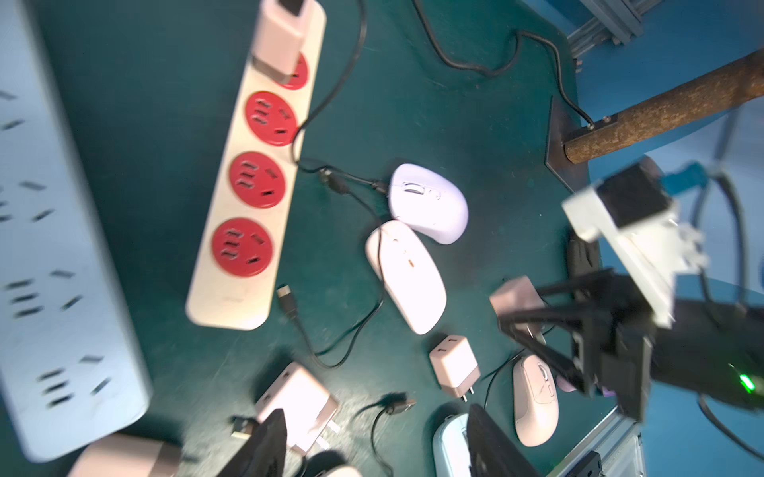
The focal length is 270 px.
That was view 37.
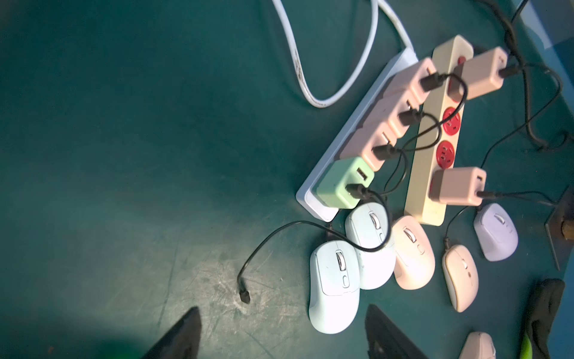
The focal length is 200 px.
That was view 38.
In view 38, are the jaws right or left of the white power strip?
Left
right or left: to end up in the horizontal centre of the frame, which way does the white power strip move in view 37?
Right
